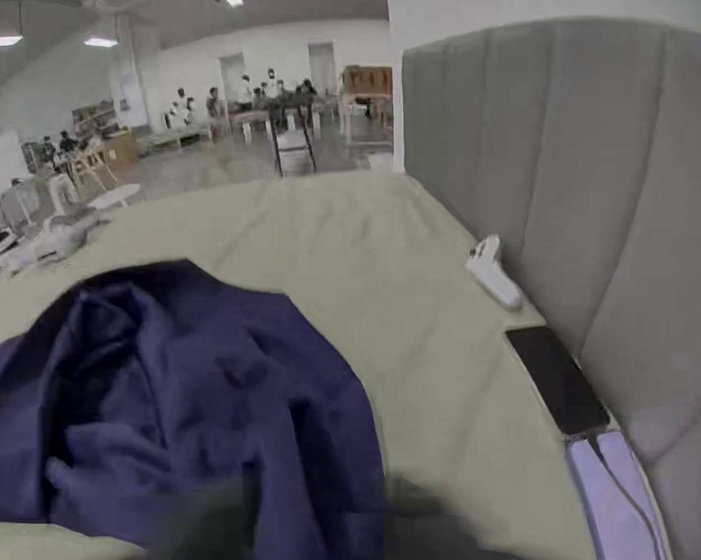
Check whether the distance from the camera to the point at <395, 280> exceeds 0.3 metres. (yes/no)
=> Yes
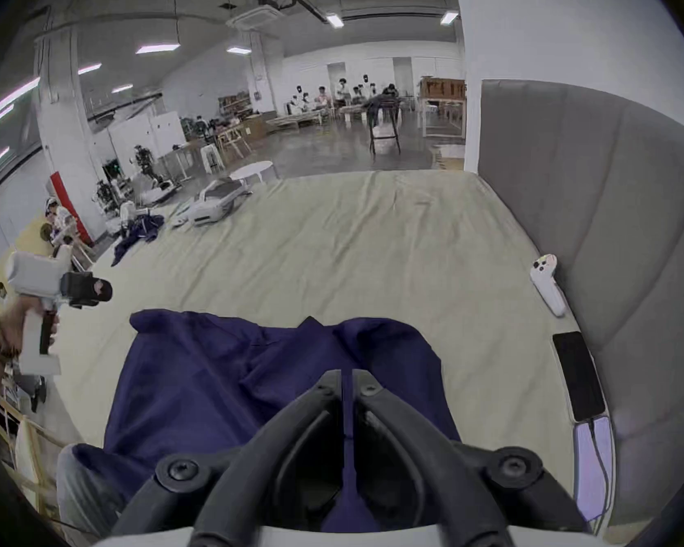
Check whether the distance from the camera to the point at <250, 325> exceeds 0.9 metres. (yes/no)
=> No
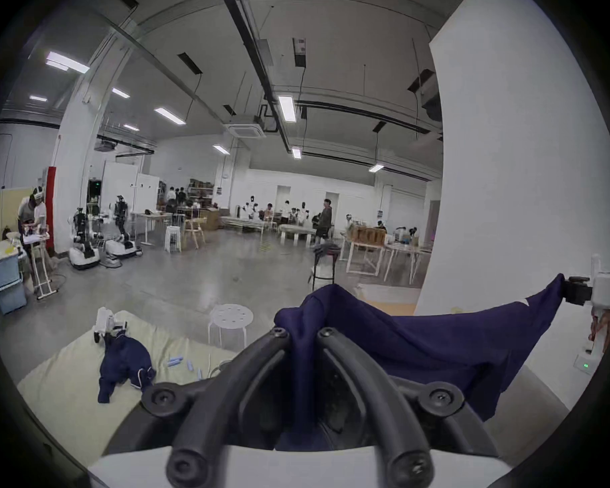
Check whether the distance from the camera to the point at <169, 282> exceeds 5 metres. (yes/no)
=> No
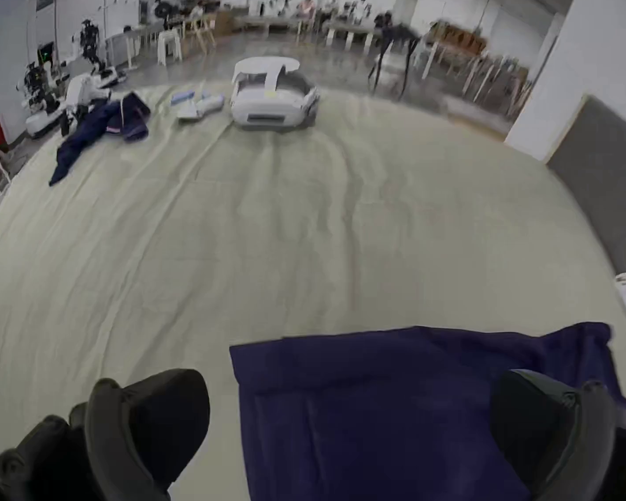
Check whether the distance from the camera to the point at <458, 289> exceeds 0.21 metres. (yes/no)
=> Yes
